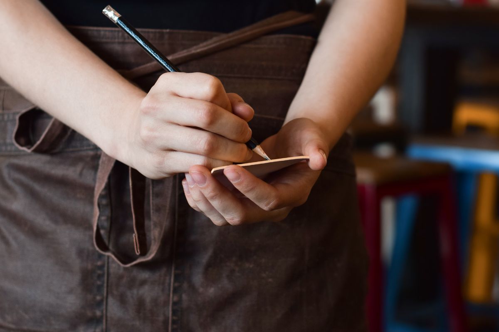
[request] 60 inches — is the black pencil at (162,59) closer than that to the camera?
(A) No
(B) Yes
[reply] (B) Yes
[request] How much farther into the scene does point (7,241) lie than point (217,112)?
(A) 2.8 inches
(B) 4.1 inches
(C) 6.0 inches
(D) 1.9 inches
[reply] (C) 6.0 inches
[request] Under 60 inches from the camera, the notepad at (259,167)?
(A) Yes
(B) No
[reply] (A) Yes
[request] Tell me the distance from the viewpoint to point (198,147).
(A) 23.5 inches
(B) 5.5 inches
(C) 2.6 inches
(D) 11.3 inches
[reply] (A) 23.5 inches
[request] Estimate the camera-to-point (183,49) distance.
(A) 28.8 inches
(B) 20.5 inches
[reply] (A) 28.8 inches
